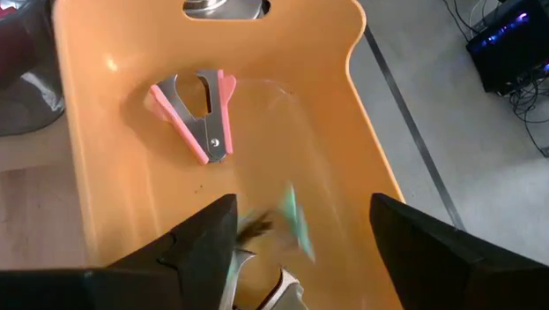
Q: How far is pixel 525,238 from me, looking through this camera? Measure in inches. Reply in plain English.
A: From the viewpoint of this photo, pixel 525,238 is 64.1 in away.
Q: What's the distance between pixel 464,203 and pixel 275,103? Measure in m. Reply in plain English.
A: The direct distance between pixel 464,203 and pixel 275,103 works out to 1.706 m.
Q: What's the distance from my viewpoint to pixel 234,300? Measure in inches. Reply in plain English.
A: Pixel 234,300 has a depth from the camera of 6.1 in.
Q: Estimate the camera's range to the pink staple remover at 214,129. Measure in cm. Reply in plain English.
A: The pink staple remover at 214,129 sits 17.3 cm from the camera.
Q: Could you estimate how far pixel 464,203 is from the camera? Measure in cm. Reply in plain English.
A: Pixel 464,203 appears at a camera distance of 152.3 cm.
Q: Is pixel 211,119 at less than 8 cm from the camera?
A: no
